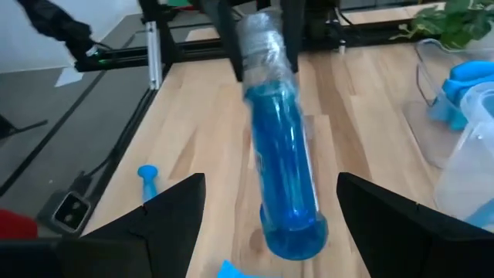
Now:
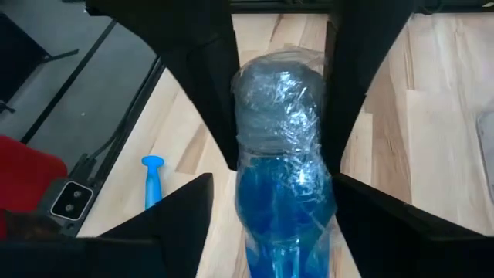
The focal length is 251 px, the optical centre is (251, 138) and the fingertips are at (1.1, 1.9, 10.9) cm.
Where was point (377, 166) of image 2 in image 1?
[338, 150]
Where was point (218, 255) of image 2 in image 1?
[215, 241]
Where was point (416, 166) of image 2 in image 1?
[368, 146]
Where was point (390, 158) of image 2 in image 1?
[347, 143]
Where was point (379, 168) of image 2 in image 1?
[341, 152]
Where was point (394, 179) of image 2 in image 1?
[353, 157]
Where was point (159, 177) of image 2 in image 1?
[155, 182]
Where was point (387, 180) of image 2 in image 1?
[348, 159]
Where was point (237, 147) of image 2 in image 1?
[241, 63]
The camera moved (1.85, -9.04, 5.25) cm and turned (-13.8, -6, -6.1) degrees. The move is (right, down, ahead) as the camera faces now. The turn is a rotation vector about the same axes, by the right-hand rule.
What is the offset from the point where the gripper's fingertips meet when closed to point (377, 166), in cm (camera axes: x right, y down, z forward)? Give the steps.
Match in image 1: (338, 150)
Lens distortion: small
With the camera's turn undone = (338, 150) rotated by (13.8, 6, 6.1) degrees = (372, 99)
Shift in y = 99 − 166 = -67 px
Pixels from centre = 99 − 138 = -39 px
Depth = (focal length × move down − pixels from centre × move ahead) ÷ shift = (251 × (-9.04) − (-39) × 5.25) ÷ (-67) = (-2269.04 − (-204.75)) ÷ (-67) = -2064.29 ÷ (-67) = 30.8 cm
Right of the camera = (x − centre x) × depth ÷ focal length = (377 − 251) × 30.8 ÷ 251 = 15.5 cm
Down from the camera = (y − centre y) × depth ÷ focal length = (166 − 138) × 30.8 ÷ 251 = 3.4 cm
From the fingertips = (right, down, depth) − fingertips = (15.5, 3.4, 30.8) − (1.1, 1.9, 10.9) = (14.4, 1.5, 19.9) cm
Between the fingers? no
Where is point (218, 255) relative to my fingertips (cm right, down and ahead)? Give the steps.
Match in image 1: (215, 241)
Lens distortion: small
With the camera's turn undone = (215, 241) rotated by (13.8, 6, 6.1) degrees = (236, 172)
Shift in y = 172 − 255 = -83 px
Pixels from centre = 172 − 138 = 34 px
Depth = (focal length × move down − pixels from centre × move ahead) ÷ shift = (251 × (-9.04) − 34 × 5.25) ÷ (-83) = (-2269.04 − 178.5) ÷ (-83) = -2447.54 ÷ (-83) = 29.5 cm
Right of the camera ≈ -3.9 cm
Down from the camera ≈ 13.9 cm
From the fingertips = (right, down, depth) − fingertips = (-3.9, 13.9, 29.5) − (1.1, 1.9, 10.9) = (-5.0, 12.0, 18.6) cm
Between the fingers? no
